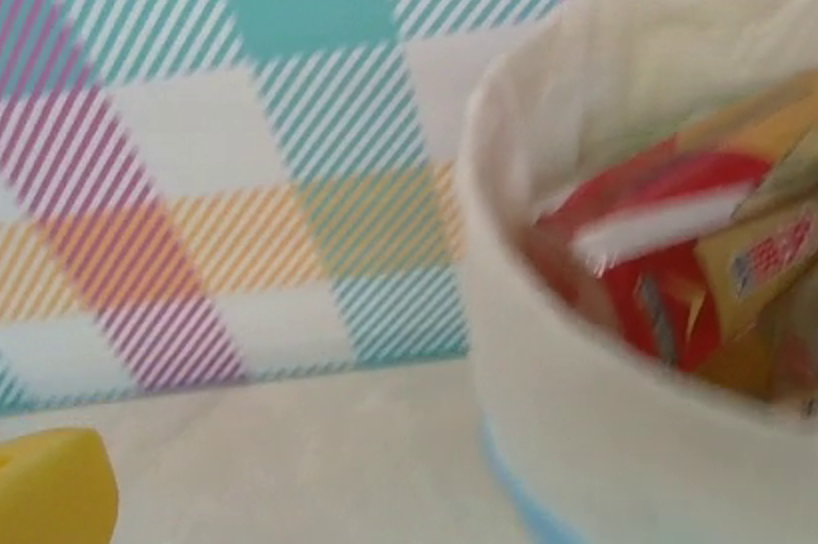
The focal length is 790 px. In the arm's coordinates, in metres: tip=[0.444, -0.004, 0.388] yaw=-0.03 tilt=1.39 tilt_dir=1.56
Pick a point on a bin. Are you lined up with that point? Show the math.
Bin: pixel (519, 345)
Going straight down, the gripper lands: below the image
Offset right in the image ≈ -0.005 m
Offset up in the image ≈ 0.099 m
Image right, in the arm's axes = (cos(yaw), sin(yaw)) = (cos(-0.03), sin(-0.03)) = (1.000, -0.030)
Image up, in the arm's axes = (-sin(yaw), cos(yaw)) = (0.030, 1.000)
Move = offset right × image right + offset up × image up = -0.005 × (1.000, -0.030) + 0.099 × (0.030, 1.000) = (-0.002, 0.099) m
Target = tip + move = (0.444, -0.004) + (-0.002, 0.099) = (0.442, 0.095) m
Distance to move = √((-0.002)² + 0.099²) = 0.099 m
Lined up (within 0.02 m)? 0.099 ≥ 0.02, so no
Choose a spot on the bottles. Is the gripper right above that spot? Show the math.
Bottles: pixel (739, 225)
Going straight down, the gripper lands: below the image
Offset right in the image ≈ 0.069 m
Offset up in the image ≈ 0.142 m
Image right, in the arm's axes = (cos(yaw), sin(yaw)) = (cos(-0.03), sin(-0.03)) = (1.000, -0.030)
Image up, in the arm's axes = (-sin(yaw), cos(yaw)) = (0.030, 1.000)
Move = offset right × image right + offset up × image up = 0.069 × (1.000, -0.030) + 0.142 × (0.030, 1.000) = (0.073, 0.140) m
Target = tip + move = (0.444, -0.004) + (0.073, 0.140) = (0.517, 0.136) m
Distance to move = √(0.073² + 0.140²) = 0.158 m
Lined up (within 0.02 m)? 0.158 ≥ 0.02, so no
